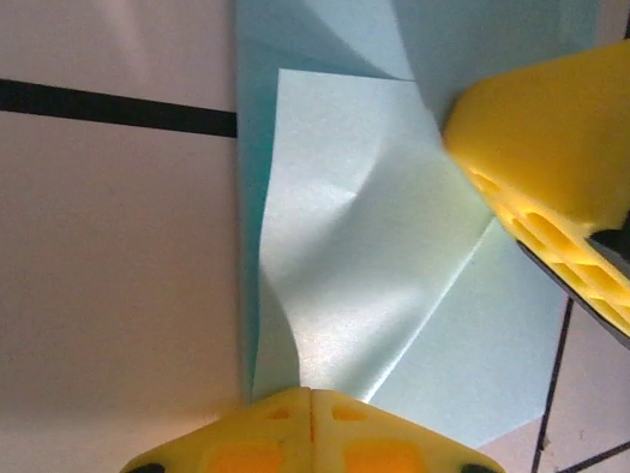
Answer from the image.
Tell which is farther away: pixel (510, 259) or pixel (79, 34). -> Pixel (510, 259)
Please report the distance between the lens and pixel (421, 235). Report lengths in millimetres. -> About 104 millimeters
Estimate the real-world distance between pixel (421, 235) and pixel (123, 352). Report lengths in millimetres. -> About 64 millimeters
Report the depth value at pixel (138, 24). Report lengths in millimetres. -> About 66 millimeters
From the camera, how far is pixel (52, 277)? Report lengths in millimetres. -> About 67 millimeters
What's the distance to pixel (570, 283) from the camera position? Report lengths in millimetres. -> About 107 millimeters
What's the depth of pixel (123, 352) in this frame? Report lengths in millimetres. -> About 74 millimeters
